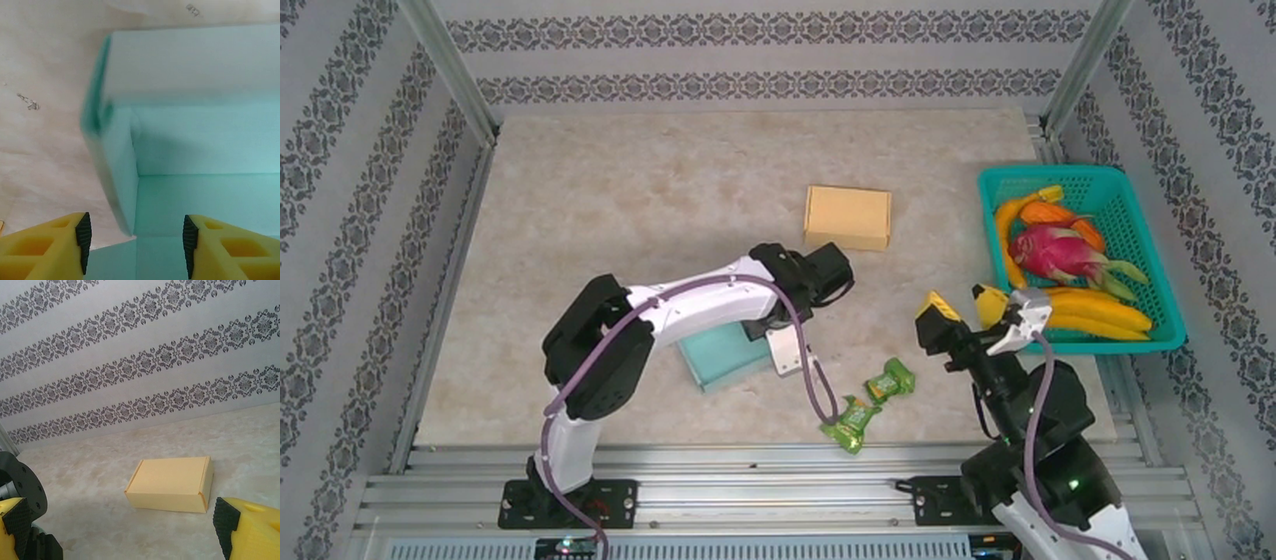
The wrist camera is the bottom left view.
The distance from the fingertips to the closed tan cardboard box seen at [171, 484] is 34.7 centimetres.
